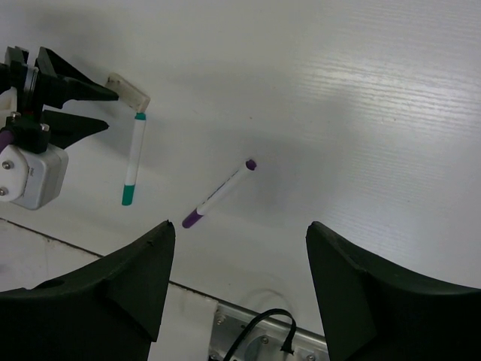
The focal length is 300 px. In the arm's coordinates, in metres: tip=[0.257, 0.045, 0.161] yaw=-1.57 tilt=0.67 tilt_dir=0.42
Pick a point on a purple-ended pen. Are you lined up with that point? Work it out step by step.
Purple-ended pen: at (249, 165)
Spot straight below the gripper: (294, 164)
Gap right in the picture ≈ -0.047 m
Gap up in the picture ≈ -0.003 m
Picture right, in the arm's axes = (cos(yaw), sin(yaw)) = (cos(-1.57), sin(-1.57)) = (0.001, -1.000)
Picture up, in the arm's axes = (-sin(yaw), cos(yaw)) = (1.000, 0.001)
Move = gap right × picture right + gap up × picture up = -0.047 × (0.001, -1.000) + (-0.003) × (1.000, 0.001) = (-0.003, 0.047) m
Goal = tip + move = (0.257, 0.045) + (-0.003, 0.047) = (0.254, 0.092) m
Length of the move = √((-0.003)² + 0.047²) = 0.047 m
Lined up (within 0.02 m)? 0.047 ≥ 0.02, so no
